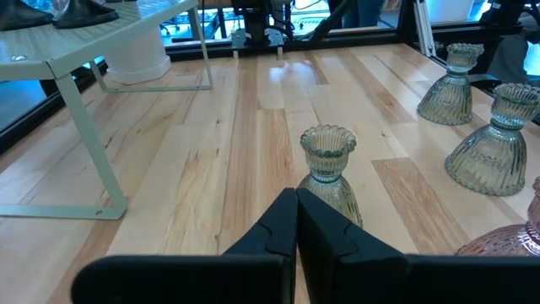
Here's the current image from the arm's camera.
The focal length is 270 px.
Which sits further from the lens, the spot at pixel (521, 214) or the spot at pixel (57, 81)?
spot at pixel (521, 214)

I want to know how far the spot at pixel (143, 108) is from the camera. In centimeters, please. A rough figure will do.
47

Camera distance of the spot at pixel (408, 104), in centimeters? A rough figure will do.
43

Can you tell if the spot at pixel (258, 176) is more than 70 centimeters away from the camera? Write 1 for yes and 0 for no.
0

